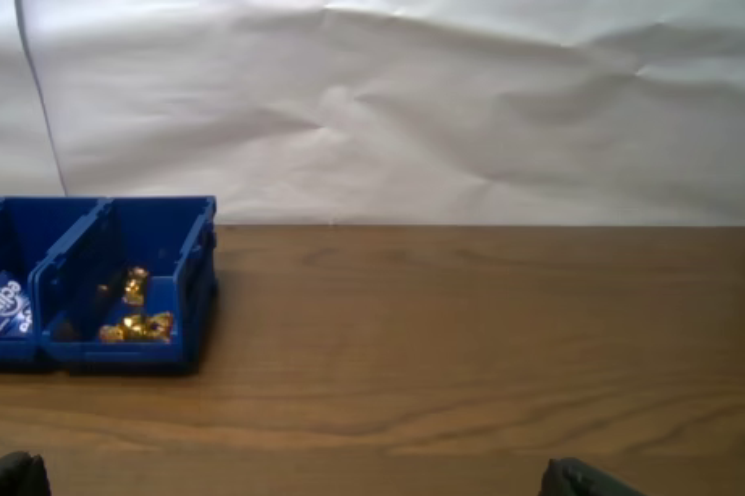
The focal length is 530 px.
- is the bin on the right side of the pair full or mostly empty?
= it's mostly empty, with just a few shiny wrapped pieces inside.
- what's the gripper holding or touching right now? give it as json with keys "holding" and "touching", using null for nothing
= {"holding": null, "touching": null}
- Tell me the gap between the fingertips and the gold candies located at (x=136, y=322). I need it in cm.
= 34.2
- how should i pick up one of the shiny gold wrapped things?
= pinch it gently from above
